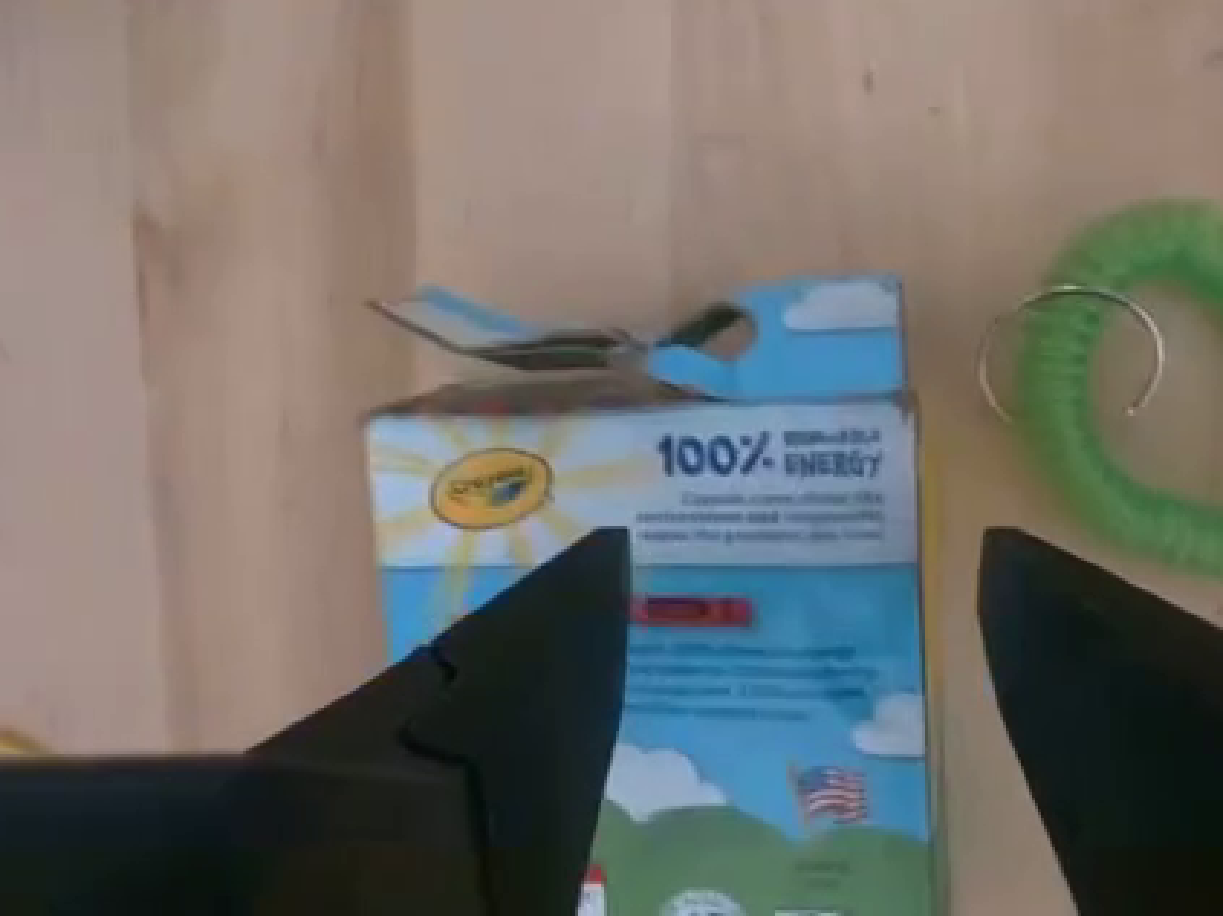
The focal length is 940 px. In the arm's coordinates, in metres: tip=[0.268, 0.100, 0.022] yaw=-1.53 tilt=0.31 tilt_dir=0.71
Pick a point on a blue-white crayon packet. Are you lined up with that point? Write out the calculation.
Blue-white crayon packet: pixel (654, 628)
Where the gripper would land: (823, 561)
Gap right in the image ≈ -0.019 m
Gap up in the image ≈ -0.008 m
Image right, in the arm's axes = (cos(yaw), sin(yaw)) = (cos(-1.53), sin(-1.53)) = (0.041, -0.999)
Image up, in the arm's axes = (-sin(yaw), cos(yaw)) = (0.999, 0.041)
Move = gap right × image right + gap up × image up = -0.019 × (0.041, -0.999) + (-0.008) × (0.999, 0.041) = (-0.009, 0.019) m
New position = tip + move = (0.268, 0.100) + (-0.009, 0.019) = (0.259, 0.119) m
Distance to move = √((-0.009)² + 0.019²) = 0.021 m
Lined up (within 0.02 m)? 0.021 ≥ 0.02, so no
